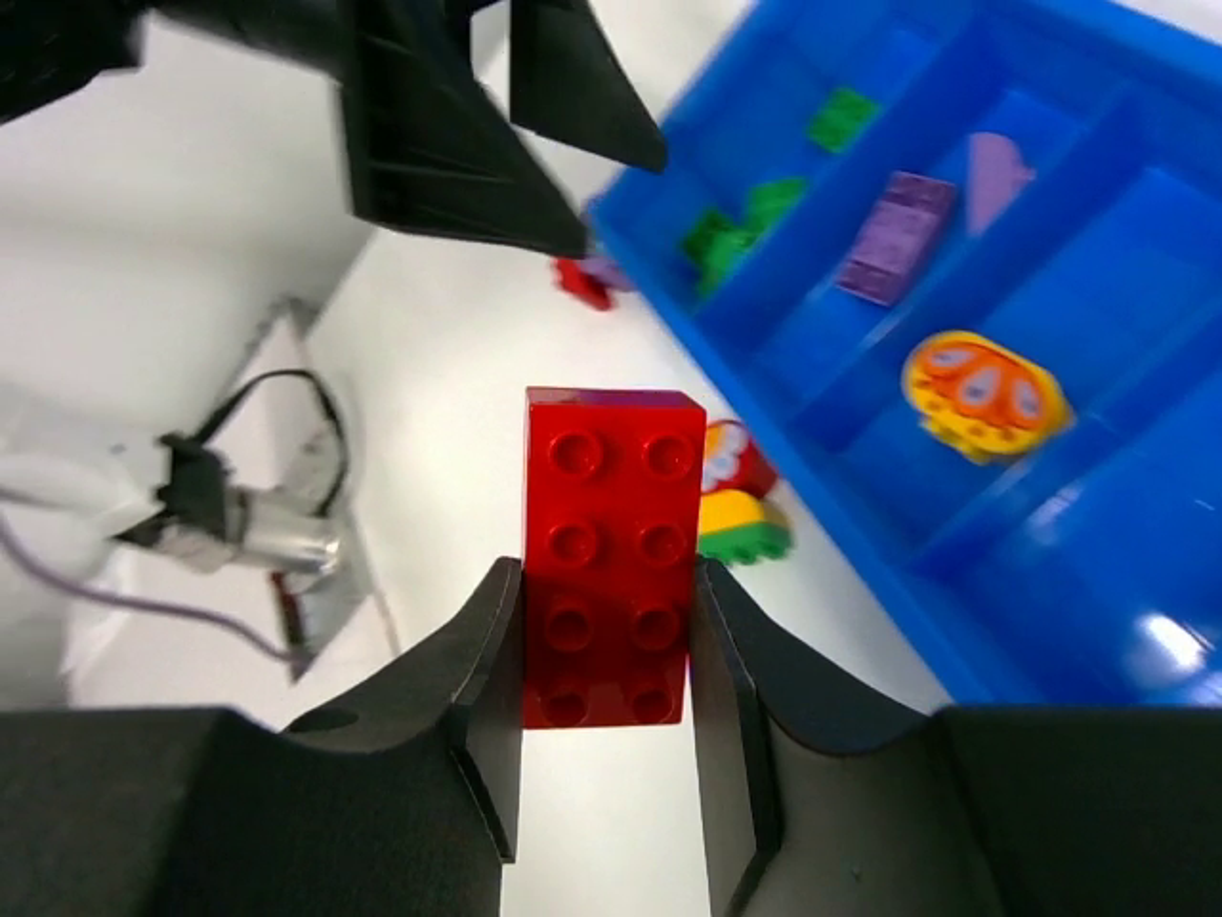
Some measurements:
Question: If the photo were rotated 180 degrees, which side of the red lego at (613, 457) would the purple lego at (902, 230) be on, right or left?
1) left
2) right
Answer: 1

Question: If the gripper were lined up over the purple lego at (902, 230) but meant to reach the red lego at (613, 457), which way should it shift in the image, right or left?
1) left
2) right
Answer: 1

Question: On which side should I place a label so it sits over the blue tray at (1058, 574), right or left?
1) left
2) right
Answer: 2

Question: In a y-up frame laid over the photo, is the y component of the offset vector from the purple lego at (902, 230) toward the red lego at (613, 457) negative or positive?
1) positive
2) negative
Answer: 2

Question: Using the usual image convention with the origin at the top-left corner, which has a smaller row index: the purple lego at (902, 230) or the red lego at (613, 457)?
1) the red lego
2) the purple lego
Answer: 2

